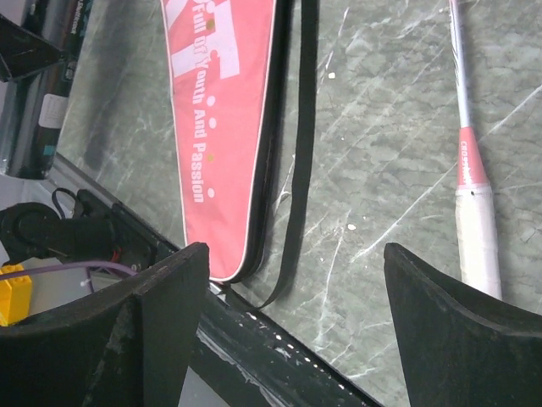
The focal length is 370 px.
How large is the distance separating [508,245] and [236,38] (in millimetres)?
328

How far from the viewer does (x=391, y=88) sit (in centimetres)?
30.6

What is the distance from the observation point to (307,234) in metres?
0.364

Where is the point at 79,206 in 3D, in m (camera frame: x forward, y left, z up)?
(0.605, 0.298, -0.004)

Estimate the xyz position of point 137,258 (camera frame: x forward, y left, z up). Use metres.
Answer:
(0.519, 0.180, -0.074)

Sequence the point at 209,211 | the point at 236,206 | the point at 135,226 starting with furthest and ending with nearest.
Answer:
1. the point at 135,226
2. the point at 209,211
3. the point at 236,206

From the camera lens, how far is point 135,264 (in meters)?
0.523

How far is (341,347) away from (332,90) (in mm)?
244

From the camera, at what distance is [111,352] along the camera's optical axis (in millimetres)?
80

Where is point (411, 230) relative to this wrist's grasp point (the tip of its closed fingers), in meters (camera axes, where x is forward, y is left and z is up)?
(0.152, -0.109, -0.005)

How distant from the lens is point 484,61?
26.1cm

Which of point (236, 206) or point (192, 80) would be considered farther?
point (192, 80)

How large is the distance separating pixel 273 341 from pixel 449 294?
0.337 meters

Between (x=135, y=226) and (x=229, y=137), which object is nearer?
(x=229, y=137)

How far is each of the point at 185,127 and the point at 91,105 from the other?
242 mm

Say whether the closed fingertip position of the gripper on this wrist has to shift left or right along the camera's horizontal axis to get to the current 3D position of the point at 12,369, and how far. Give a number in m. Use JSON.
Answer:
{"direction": "left", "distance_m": 0.046}

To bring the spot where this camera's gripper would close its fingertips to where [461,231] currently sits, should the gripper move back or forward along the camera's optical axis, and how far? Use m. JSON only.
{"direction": "forward", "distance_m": 0.106}

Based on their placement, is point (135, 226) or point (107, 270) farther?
point (107, 270)

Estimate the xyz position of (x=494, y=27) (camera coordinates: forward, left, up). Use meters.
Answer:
(0.256, -0.167, 0.131)

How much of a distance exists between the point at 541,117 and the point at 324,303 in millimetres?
240

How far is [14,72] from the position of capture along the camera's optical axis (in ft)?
1.465

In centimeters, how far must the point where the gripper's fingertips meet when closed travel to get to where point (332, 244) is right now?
20.6

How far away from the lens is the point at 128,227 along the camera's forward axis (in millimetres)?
533

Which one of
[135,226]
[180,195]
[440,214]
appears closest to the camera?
[440,214]

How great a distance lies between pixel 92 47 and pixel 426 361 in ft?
2.131

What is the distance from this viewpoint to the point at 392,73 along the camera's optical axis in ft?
1.001

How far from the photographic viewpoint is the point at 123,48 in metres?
0.539
